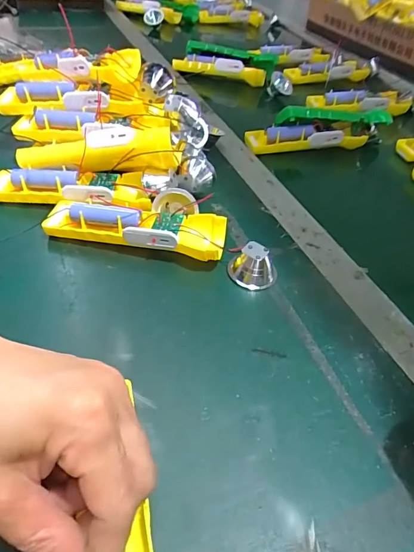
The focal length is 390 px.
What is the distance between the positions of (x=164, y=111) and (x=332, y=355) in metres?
0.317

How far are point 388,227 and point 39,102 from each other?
1.746 feet

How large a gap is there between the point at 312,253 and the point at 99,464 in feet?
0.959

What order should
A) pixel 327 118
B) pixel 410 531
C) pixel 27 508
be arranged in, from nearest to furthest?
pixel 27 508
pixel 410 531
pixel 327 118

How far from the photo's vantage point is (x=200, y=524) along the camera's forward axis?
0.695 ft

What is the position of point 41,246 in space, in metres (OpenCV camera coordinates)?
(-0.154, -0.027, 0.361)

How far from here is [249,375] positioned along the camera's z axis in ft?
0.931

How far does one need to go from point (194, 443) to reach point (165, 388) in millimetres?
43

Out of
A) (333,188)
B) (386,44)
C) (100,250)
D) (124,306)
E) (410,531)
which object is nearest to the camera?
(410,531)

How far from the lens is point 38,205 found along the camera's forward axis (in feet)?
1.298

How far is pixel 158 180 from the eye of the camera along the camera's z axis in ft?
1.281

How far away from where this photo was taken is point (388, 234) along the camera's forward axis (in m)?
0.640

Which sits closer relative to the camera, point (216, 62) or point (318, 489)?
point (318, 489)

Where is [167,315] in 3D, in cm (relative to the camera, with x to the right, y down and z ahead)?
(-3.2, 3.2, 31.5)

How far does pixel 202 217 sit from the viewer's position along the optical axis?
372 mm

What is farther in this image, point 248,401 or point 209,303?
point 209,303

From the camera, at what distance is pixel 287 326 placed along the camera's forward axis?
316 mm

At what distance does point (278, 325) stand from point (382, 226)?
1.335 feet

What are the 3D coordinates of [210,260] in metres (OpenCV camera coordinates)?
(0.004, -0.014, 0.356)

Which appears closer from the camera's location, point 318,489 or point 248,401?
point 318,489

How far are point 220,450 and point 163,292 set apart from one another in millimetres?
137

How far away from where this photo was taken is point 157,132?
14.68 inches

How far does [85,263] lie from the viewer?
1.158 feet
